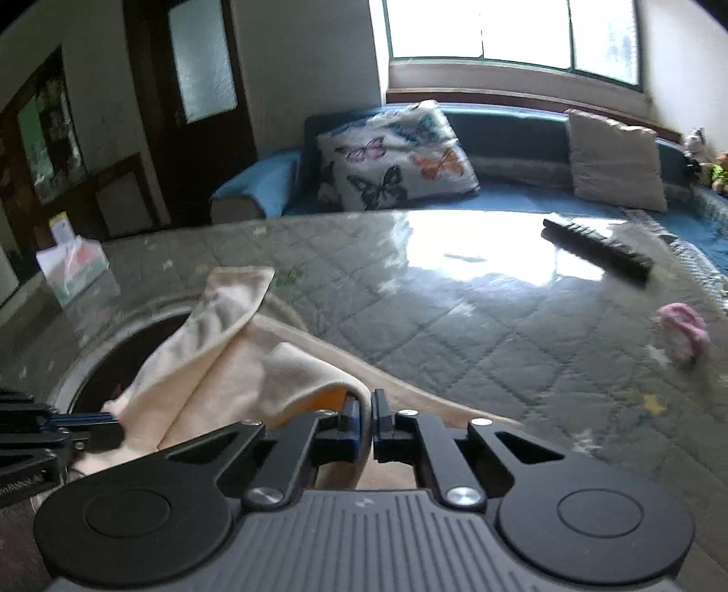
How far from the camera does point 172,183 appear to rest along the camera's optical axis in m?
2.074

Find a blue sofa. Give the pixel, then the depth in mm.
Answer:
[501,137], 1428 mm

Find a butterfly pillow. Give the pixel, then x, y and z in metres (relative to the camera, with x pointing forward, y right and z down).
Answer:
(391, 155), at (1.311, 0.117, -0.672)

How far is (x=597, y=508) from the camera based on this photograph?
4.5cm

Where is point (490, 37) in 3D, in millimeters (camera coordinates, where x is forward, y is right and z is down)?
(1678, 898, -1977)

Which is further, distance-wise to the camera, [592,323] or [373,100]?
[373,100]

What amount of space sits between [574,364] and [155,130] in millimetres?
2650

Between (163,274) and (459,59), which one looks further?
(459,59)

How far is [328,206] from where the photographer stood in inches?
54.01

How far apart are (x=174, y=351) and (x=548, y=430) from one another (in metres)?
0.308

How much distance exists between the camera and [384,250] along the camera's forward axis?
1.266 ft

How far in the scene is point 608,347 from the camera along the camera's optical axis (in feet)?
0.763

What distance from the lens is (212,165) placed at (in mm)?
2029

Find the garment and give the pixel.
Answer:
[219,346]

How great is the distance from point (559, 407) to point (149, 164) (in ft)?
8.634

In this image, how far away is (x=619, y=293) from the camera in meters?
0.283

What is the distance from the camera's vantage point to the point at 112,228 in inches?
88.31

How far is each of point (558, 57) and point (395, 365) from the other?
2754 millimetres

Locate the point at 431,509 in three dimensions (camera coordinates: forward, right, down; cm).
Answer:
(5.4, 1.2, 3.5)

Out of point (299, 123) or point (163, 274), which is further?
point (299, 123)
